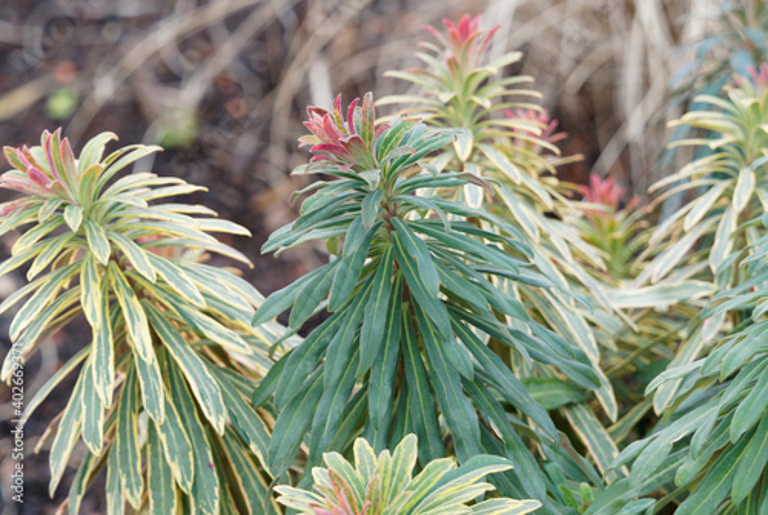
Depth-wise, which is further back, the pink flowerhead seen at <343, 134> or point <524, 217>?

point <524, 217>

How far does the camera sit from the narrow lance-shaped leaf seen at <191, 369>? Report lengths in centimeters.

61.7 centimeters

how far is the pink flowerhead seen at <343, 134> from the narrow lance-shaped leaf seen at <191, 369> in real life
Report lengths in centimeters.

15.4 centimeters

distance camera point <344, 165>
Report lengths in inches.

22.7 inches

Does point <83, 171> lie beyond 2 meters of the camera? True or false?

false

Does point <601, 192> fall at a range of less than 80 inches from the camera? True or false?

true

